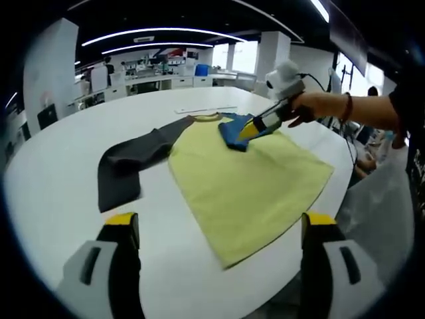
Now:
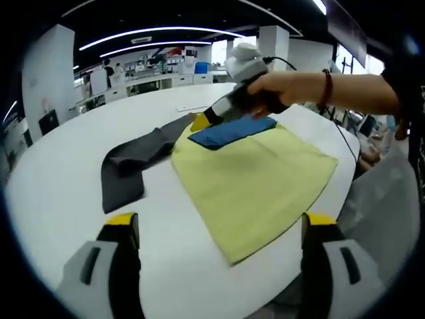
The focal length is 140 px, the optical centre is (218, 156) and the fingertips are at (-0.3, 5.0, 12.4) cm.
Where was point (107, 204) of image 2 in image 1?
[103, 203]
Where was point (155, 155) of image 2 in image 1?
[152, 156]
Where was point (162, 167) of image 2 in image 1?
[159, 169]
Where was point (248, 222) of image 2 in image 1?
[244, 226]
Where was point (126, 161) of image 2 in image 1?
[123, 161]
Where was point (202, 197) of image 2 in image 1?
[198, 199]
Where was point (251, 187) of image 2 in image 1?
[248, 191]
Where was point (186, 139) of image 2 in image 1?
[184, 141]
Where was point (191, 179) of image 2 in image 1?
[188, 181]
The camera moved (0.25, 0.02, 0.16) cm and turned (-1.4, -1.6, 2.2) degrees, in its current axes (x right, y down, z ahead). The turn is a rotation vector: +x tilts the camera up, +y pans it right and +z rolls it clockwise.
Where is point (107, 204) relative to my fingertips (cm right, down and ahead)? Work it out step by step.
In image 1: (103, 203)
Lens distortion: too large to triangulate
Depth: about 17.5 cm
Right of the camera: about -19.1 cm
Down from the camera: about 8.3 cm
Offset = (right, down, depth) - fingertips = (-19.1, 8.3, 17.5) - (-0.3, 5.0, 12.4) = (-18.8, 3.3, 5.1) cm
Would the fingertips close on that exact spot? no
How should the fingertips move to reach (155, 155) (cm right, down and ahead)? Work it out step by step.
In image 1: (152, 156)
Lens distortion: small
Without the rotation = (152, 156) rotated by (1.4, 1.6, -2.2) degrees = (157, 155)
Disparity in x = 157 - 155 = 2 px, too small to triangulate
Depth: about 27.4 cm
Right of the camera: about -13.3 cm
Down from the camera: about -0.2 cm
Offset = (right, down, depth) - fingertips = (-13.3, -0.2, 27.4) - (-0.3, 5.0, 12.4) = (-13.0, -5.2, 15.0) cm
Would the fingertips close on that exact spot? no
